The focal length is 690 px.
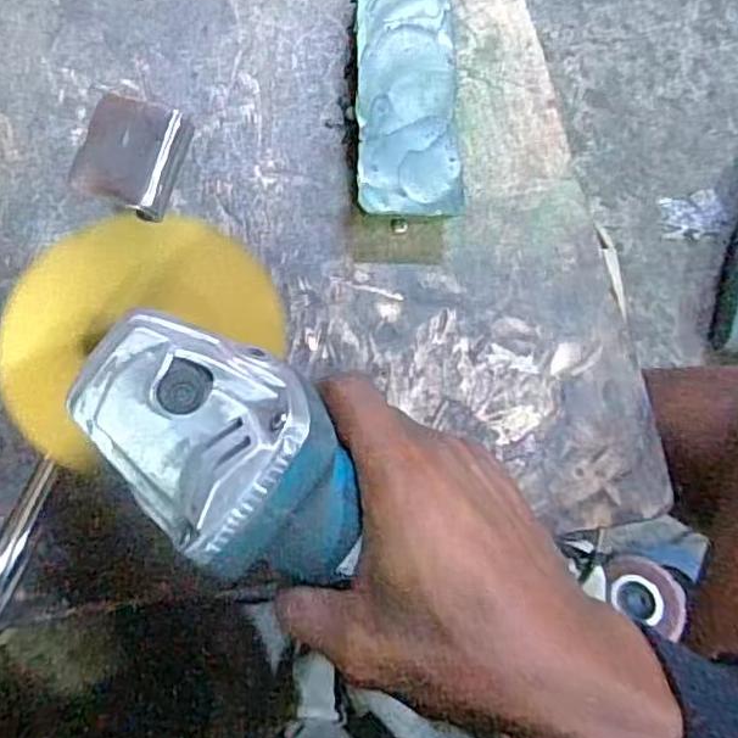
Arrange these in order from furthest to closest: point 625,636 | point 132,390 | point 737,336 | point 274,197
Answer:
point 737,336
point 274,197
point 625,636
point 132,390

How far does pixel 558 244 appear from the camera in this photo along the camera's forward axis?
0.45 metres

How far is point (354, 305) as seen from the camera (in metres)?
0.43

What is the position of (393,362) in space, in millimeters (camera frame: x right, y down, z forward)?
(13, -8, 432)

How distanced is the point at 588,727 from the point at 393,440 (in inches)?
4.18

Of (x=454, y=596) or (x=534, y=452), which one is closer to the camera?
(x=454, y=596)

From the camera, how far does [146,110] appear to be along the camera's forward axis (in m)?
0.23

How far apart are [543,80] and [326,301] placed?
213 mm

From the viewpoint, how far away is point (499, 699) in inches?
10.28

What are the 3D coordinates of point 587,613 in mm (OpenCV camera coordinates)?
(76, 83, 284)

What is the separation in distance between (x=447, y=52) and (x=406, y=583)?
31.5 centimetres

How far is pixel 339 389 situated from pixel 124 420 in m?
0.09

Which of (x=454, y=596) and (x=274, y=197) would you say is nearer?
(x=454, y=596)

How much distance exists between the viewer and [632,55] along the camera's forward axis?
0.94 meters

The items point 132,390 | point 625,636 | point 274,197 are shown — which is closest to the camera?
point 132,390

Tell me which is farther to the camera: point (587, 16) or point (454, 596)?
point (587, 16)

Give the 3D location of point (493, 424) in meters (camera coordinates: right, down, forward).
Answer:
(0.071, 0.027, 0.438)

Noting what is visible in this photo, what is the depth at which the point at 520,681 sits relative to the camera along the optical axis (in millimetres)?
261

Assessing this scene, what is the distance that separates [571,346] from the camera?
446mm

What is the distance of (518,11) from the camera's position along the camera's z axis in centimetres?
45.5

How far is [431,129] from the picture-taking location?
411mm

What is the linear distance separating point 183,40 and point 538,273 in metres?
0.28

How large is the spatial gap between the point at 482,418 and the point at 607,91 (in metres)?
0.69
